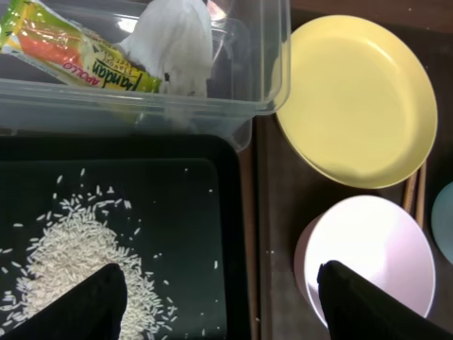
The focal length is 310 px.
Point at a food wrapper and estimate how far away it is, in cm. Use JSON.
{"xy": [40, 37], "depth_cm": 24.3}
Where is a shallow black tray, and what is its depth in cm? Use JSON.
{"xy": [174, 174], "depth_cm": 27.4}
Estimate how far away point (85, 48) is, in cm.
25.2
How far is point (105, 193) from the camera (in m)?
0.259
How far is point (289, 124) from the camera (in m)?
0.302
